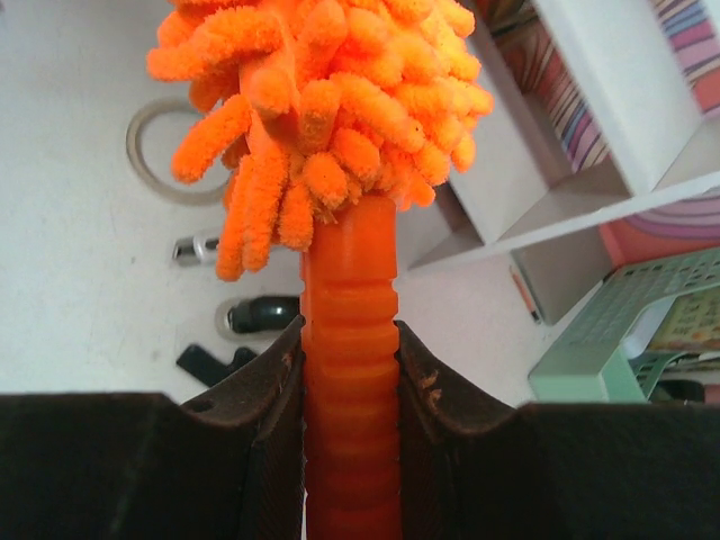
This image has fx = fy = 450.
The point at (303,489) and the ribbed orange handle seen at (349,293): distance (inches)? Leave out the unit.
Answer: 1.9
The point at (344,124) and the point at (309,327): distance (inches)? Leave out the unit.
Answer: 1.9
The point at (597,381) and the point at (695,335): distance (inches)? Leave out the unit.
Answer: 6.7
